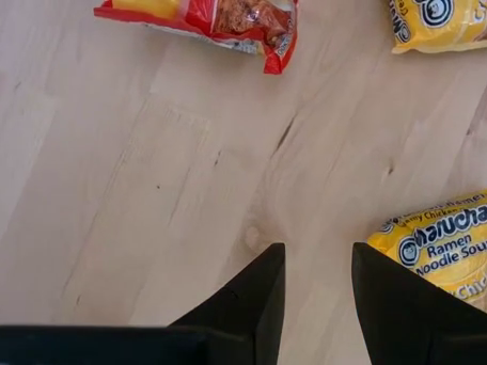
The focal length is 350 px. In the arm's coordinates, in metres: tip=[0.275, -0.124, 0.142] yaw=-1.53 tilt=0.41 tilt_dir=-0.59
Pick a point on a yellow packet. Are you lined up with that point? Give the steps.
Yellow packet: pixel (465, 251)
Going straight down, the gripper lands at: (249, 217)
Gap right in the image ~ 0.153 m
Gap up in the image ~ -0.026 m
Image right, in the arm's axes = (cos(yaw), sin(yaw)) = (cos(-1.53), sin(-1.53)) = (0.041, -0.999)
Image up, in the arm's axes = (-sin(yaw), cos(yaw)) = (0.999, 0.041)
Move = gap right * image right + gap up * image up = 0.153 * (0.041, -0.999) + (-0.026) * (0.999, 0.041) = (-0.020, -0.154) m
New position = tip + move = (0.275, -0.124) + (-0.020, -0.154) = (0.255, -0.278) m
Distance to move = sqrt((-0.020)**2 + (-0.154)**2) = 0.155 m
Lined up (within 0.02 m)? 0.155 >= 0.02, so no
